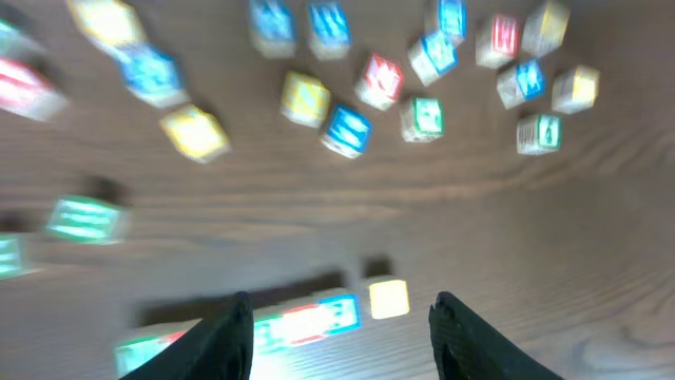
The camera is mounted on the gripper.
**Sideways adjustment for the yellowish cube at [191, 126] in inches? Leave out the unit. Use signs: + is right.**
-4.7

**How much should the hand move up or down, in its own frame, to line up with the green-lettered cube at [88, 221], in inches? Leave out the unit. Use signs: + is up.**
-2.4

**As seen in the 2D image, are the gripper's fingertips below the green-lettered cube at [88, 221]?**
yes

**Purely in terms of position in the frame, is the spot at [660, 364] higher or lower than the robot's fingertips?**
lower

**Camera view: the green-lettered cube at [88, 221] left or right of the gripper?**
left

